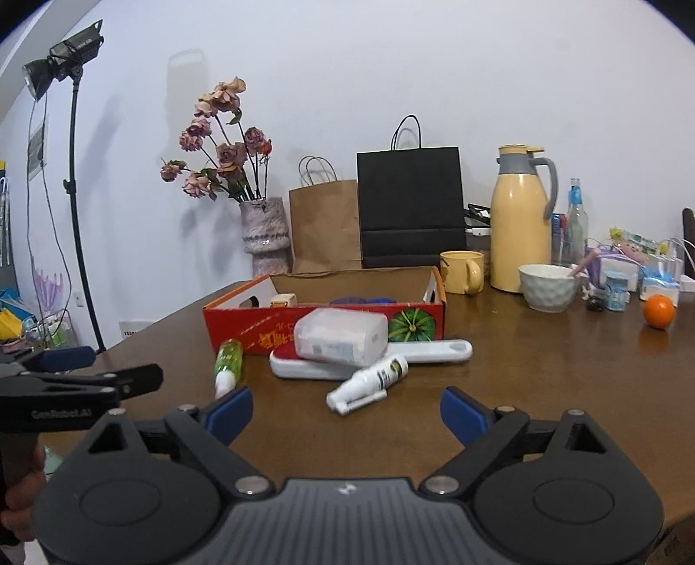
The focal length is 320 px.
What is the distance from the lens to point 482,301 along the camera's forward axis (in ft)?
1.906

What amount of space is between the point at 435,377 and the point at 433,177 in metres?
0.535

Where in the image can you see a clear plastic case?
(341, 335)

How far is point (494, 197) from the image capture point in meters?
0.605

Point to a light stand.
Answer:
(71, 187)

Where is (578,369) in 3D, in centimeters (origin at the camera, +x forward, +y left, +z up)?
(31.0, -27.4, -6.6)

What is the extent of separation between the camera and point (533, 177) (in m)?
0.541

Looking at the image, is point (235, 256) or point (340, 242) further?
point (235, 256)

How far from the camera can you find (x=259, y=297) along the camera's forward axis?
1.903ft

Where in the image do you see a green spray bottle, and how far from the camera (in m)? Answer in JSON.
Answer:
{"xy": [228, 363], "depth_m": 0.356}

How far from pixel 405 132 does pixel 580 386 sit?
757mm

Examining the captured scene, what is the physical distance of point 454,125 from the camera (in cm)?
73.0

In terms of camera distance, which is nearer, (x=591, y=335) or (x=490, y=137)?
(x=591, y=335)

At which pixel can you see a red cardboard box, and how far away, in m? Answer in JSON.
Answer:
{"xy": [243, 324], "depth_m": 0.422}

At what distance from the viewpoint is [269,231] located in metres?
0.833

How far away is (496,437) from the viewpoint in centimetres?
7.2

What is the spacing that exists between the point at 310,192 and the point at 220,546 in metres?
0.886

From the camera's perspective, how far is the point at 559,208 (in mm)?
726

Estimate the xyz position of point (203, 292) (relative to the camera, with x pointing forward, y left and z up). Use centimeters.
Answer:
(108.7, 52.7, 7.8)

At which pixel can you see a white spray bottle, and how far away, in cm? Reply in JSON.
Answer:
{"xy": [369, 385], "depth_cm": 30.9}

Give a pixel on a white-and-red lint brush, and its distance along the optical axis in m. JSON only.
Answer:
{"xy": [426, 350], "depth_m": 0.361}

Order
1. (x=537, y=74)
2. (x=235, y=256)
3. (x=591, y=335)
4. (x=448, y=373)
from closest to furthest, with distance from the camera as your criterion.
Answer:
(x=448, y=373)
(x=591, y=335)
(x=537, y=74)
(x=235, y=256)

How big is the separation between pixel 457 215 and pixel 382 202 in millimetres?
181
